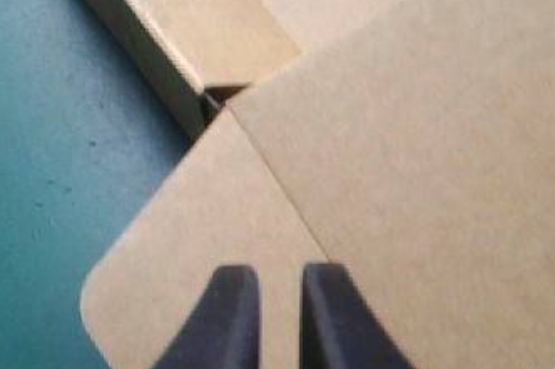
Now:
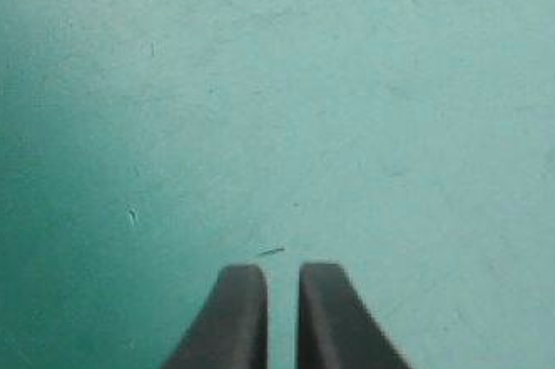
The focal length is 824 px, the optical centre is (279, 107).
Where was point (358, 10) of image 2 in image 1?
hidden
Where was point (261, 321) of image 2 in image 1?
on the gripper
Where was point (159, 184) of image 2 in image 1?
out of view
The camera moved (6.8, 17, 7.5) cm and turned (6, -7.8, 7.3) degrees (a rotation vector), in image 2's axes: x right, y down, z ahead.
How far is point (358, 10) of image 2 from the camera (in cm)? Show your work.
Match in image 1: hidden, so can't triangulate
Estimated depth ≈ 30.9 cm
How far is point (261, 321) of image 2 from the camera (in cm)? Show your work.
Match in image 1: it moves with the camera, so can't triangulate
Estimated depth ≈ 9.9 cm
